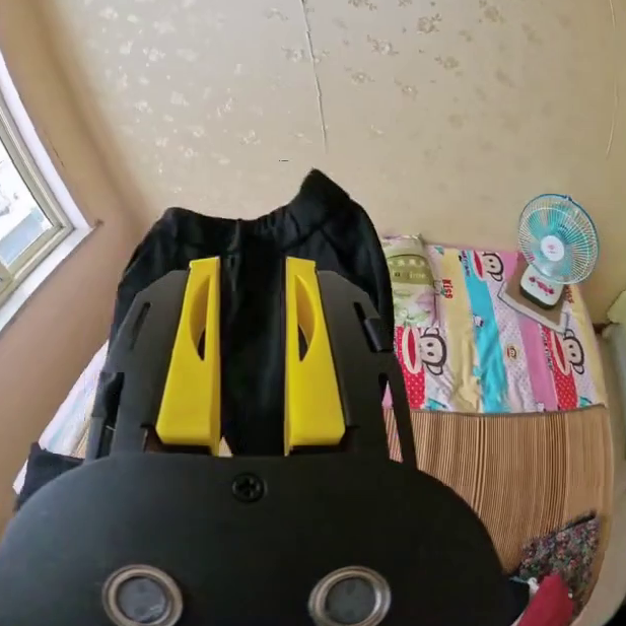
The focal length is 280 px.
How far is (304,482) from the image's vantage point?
0.170 feet

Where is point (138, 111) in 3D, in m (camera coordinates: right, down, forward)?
(-0.759, -0.910, 0.908)

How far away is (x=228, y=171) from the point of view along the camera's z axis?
1.115 m

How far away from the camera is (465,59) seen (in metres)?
0.609

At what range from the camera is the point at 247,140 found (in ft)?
3.226

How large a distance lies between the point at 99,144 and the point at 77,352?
1.181 m

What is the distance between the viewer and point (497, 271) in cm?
108.8

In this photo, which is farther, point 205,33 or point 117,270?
point 117,270

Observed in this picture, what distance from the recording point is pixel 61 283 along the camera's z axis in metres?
1.070

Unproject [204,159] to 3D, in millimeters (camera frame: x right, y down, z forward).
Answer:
(-466, -680, 1083)

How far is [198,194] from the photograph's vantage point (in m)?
1.240

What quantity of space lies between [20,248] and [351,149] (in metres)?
1.720

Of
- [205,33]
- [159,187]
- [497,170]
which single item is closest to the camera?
[205,33]

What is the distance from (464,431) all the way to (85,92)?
2.092m

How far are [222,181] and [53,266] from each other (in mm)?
987

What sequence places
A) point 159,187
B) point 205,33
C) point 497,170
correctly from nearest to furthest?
1. point 205,33
2. point 497,170
3. point 159,187

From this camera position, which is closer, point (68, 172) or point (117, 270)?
point (68, 172)

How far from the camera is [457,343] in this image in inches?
36.73

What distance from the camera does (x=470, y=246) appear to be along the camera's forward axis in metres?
1.166

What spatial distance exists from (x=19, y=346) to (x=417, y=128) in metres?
1.930

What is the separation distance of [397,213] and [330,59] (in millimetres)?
646

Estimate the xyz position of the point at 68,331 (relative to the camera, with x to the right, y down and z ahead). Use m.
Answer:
(-1.265, 0.146, 1.141)
